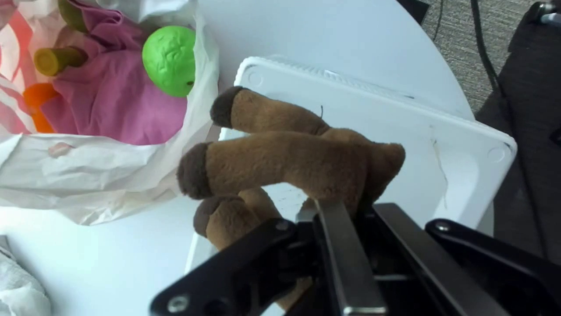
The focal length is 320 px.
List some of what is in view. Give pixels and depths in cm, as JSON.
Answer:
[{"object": "yellow stub", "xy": [50, 61], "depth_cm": 45.2}]

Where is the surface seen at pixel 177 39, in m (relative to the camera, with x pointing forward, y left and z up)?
(0.368, 0.119, 0.137)

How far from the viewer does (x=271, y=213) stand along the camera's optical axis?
16.0 cm

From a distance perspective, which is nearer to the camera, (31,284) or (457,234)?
(457,234)

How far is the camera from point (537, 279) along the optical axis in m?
0.094

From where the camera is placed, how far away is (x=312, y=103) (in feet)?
0.979

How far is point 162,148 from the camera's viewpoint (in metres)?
0.353

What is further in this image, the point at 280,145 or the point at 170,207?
the point at 170,207

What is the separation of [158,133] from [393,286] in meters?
0.407

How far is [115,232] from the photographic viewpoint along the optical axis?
57.6 centimetres

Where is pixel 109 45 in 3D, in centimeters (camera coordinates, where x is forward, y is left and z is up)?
(45.5, 24.4, 16.1)

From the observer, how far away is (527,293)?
97mm

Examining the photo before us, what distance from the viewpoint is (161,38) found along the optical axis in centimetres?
36.8

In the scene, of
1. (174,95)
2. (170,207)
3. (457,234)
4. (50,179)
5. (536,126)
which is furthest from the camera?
(536,126)

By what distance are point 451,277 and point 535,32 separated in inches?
54.73

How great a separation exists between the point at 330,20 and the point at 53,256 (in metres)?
0.648

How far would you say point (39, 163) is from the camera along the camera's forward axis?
29.1 centimetres

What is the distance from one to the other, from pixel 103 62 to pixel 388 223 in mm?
467
